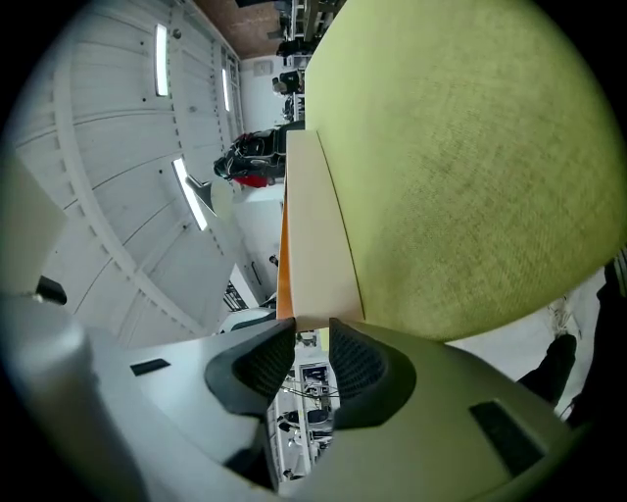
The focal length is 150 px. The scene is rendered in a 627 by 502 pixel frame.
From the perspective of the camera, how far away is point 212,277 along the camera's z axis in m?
2.828

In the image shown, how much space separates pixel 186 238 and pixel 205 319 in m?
1.512

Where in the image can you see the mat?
(461, 168)

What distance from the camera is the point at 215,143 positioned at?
2.649m

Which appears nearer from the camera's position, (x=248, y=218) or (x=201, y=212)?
(x=201, y=212)

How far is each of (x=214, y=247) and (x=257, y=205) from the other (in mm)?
1705

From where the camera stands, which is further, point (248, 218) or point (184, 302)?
point (248, 218)

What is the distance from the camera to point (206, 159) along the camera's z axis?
2449mm

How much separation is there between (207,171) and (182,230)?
147.7 cm

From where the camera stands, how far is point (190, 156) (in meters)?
1.967

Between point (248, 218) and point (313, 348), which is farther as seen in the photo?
point (248, 218)

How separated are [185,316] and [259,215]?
316.9cm

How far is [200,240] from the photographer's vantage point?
2.490m

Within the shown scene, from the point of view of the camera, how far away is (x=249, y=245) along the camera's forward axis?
4682 millimetres

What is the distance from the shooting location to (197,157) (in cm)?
215.4

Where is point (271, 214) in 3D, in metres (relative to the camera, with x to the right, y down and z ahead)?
(-1.233, -1.008, 4.171)

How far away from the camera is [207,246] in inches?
106.95

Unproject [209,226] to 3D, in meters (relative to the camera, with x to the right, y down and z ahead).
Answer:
(-2.263, -0.467, 2.779)
